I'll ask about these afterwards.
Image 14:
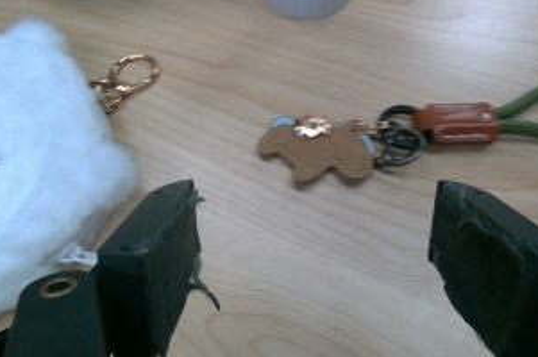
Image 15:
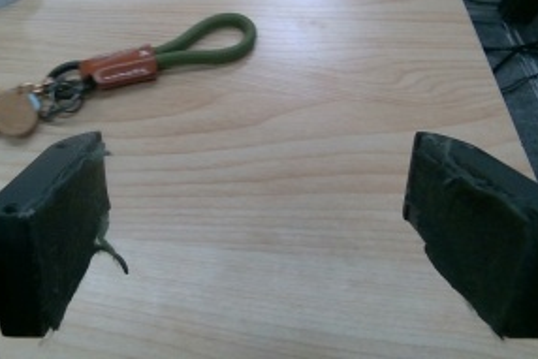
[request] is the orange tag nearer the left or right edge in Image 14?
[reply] right
